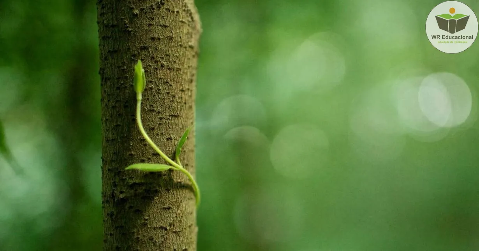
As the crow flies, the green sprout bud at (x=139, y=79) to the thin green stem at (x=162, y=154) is six centimetres.
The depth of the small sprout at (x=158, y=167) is twenty-eight centimetres.
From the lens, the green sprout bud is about twenty-eight centimetres away.
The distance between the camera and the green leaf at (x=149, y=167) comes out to twenty-eight centimetres.
